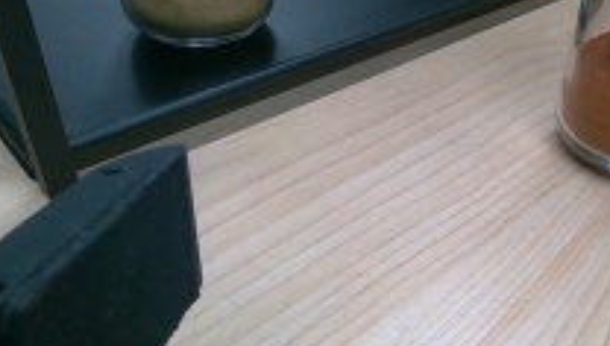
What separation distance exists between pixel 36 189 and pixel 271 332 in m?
0.110

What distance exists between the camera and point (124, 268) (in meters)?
0.078

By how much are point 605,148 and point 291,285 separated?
0.436 feet

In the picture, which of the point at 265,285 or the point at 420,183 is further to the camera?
the point at 420,183

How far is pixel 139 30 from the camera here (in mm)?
328

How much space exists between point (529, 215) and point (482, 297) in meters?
0.046

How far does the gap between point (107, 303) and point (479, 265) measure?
15.9cm

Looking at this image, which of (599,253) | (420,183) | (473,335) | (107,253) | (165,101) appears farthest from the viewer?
(165,101)

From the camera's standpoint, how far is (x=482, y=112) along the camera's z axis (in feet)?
0.932

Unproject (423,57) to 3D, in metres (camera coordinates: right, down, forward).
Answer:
(0.062, -0.060, 0.326)

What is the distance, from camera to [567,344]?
185 mm

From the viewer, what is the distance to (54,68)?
30.1 cm

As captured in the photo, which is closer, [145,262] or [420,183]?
[145,262]

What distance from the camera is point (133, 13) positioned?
1.007 ft

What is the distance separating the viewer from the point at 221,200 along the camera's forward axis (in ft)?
0.796

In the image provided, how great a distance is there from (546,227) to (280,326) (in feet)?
0.335

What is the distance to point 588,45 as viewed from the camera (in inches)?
8.97

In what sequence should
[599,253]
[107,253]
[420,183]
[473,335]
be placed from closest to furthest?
[107,253] → [473,335] → [599,253] → [420,183]

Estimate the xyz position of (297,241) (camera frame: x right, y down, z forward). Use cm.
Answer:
(-0.1, 2.3, 22.5)

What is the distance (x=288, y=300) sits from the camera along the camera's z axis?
20.4cm

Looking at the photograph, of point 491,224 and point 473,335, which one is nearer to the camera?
point 473,335

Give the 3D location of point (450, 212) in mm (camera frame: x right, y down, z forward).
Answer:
(54, 15, 233)

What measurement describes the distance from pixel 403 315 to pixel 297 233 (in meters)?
0.049
